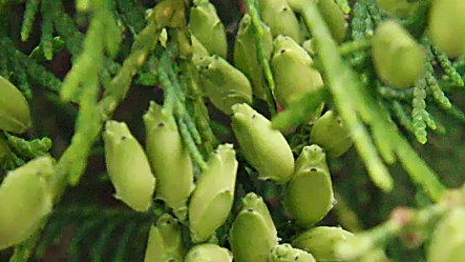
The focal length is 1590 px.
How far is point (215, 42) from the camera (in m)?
0.171
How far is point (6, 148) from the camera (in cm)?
16.7
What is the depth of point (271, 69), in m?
0.167
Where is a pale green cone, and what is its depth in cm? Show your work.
Pixel: (168, 157)
Endpoints: (153, 103), (180, 206)
Span in the image = √((180 − 153)² + (206 − 103)²) = 106 px
Real span ≈ 1.1 cm
Distance = focal length × real span / span in the image = 1590 × 1.1 / 106 = 16.5 cm
